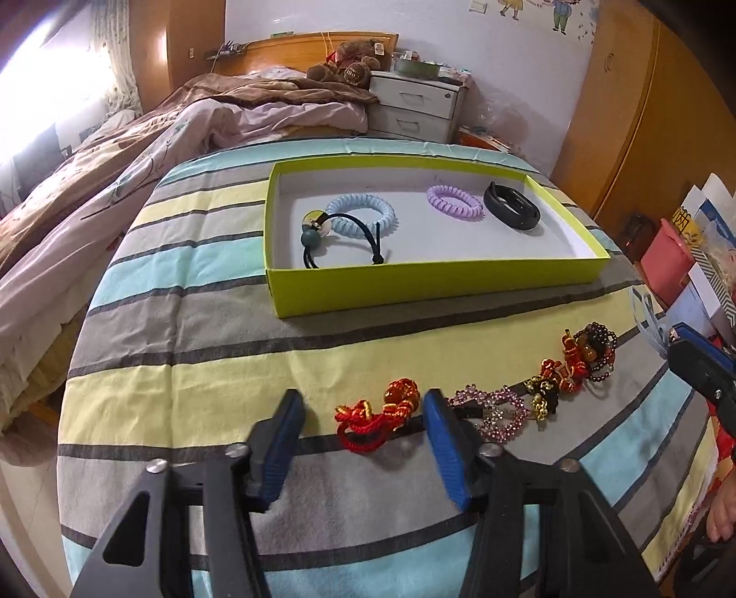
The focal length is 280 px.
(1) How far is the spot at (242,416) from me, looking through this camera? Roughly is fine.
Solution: 116 millimeters
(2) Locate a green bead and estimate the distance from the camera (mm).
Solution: (313,239), 180 millimeters
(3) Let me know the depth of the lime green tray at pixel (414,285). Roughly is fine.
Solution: 153 millimeters
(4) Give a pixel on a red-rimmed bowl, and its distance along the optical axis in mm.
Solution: red-rimmed bowl not found
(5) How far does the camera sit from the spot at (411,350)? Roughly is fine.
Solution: 147 millimeters
